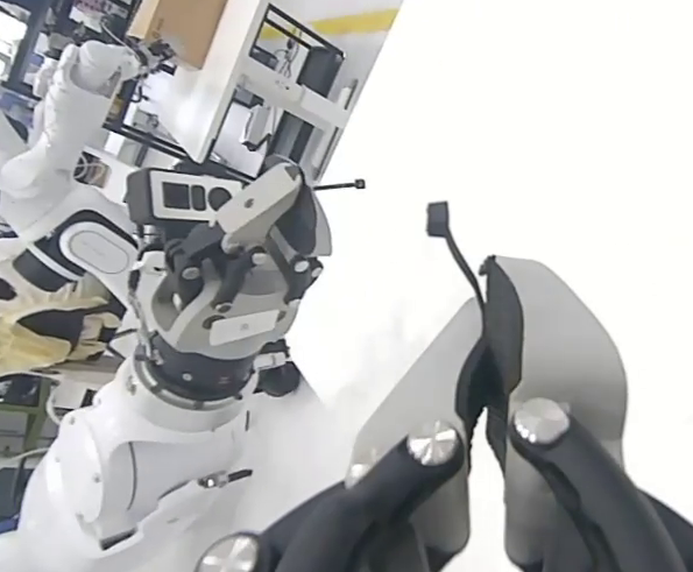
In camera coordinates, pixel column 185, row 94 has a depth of 192.5 centimetres.
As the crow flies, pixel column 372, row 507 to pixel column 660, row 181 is 29.8 centimetres.
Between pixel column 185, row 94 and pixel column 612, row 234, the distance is 183.5 centimetres.
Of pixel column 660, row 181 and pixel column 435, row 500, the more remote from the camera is pixel column 660, row 181.
